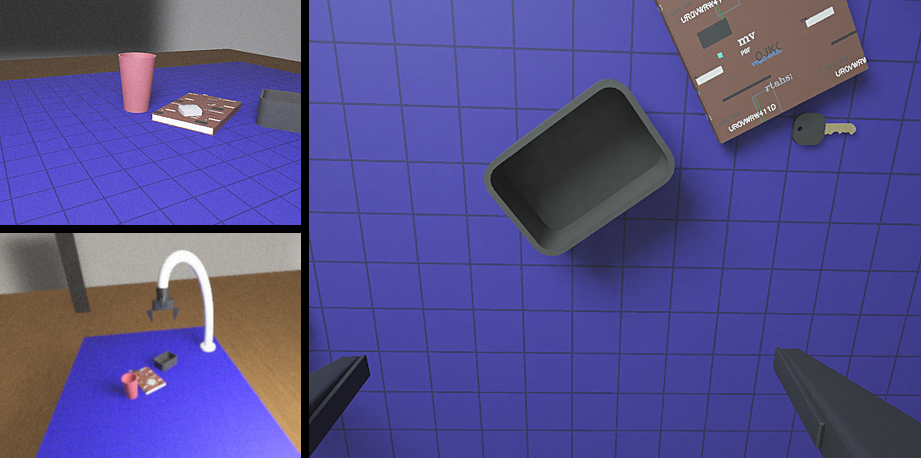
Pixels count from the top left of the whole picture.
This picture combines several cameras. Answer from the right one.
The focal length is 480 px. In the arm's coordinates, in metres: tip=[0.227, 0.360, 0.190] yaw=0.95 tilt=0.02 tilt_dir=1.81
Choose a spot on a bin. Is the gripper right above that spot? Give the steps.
Bin: pixel (580, 168)
Where the gripper would land: (590, 165)
Gap right in the picture ≈ -0.009 m
Gap up in the picture ≈ -0.003 m
Picture right, in the arm's axes = (cos(yaw), sin(yaw)) = (cos(0.95), sin(0.95)) = (0.582, 0.813)
Picture up, in the arm's axes = (-sin(yaw), cos(yaw)) = (-0.813, 0.582)
Move = gap right · picture right + gap up · picture up = -0.009 · (0.582, 0.813) + (-0.003) · (-0.813, 0.582) = (-0.003, -0.009) m
Target = tip + move = (0.227, 0.360) + (-0.003, -0.009) = (0.224, 0.351) m
Length of the move = √((-0.003)² + (-0.009)²) = 0.009 m
Lined up (within 0.02 m)? 0.009 < 0.02, so yes
